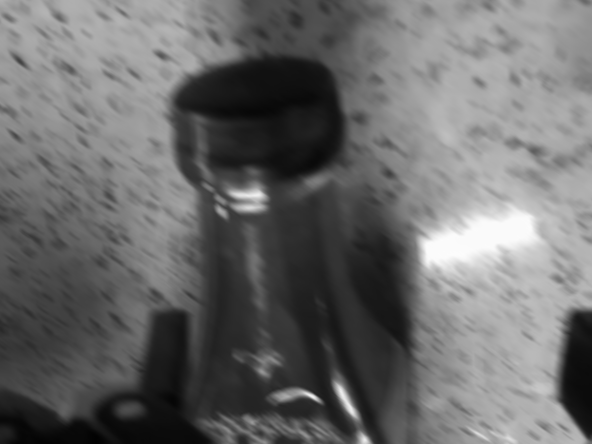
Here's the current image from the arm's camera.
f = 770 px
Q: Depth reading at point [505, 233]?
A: 22.3 centimetres
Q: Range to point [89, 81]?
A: 22.5 centimetres
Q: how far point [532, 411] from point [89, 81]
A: 17.3 centimetres
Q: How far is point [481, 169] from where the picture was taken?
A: 21.5 centimetres
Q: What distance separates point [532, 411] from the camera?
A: 25.4 centimetres
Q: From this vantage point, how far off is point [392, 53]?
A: 20.4 centimetres
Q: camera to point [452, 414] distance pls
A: 26.1 centimetres
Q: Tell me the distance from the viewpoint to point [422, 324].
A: 24.5 centimetres
